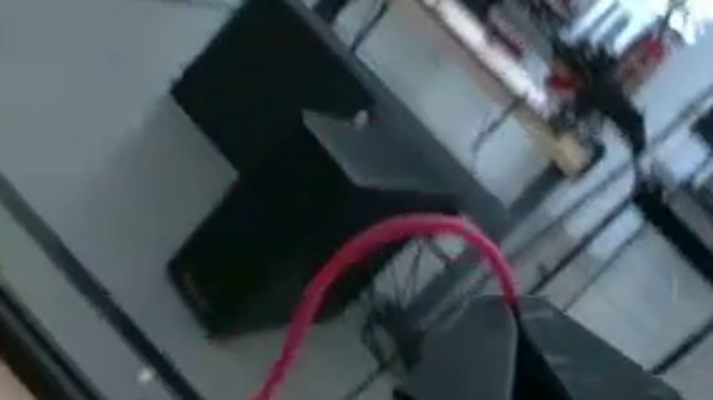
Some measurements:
Could you check which is nearer to the camera, pixel [131, 21] or pixel [31, 258]?
pixel [31, 258]
How far away from the viewer does pixel [384, 143] sit (feet)? Roughly is fine.
7
What's the distance from my viewpoint to pixel [173, 36] (feet)? Roughly is fine.
11
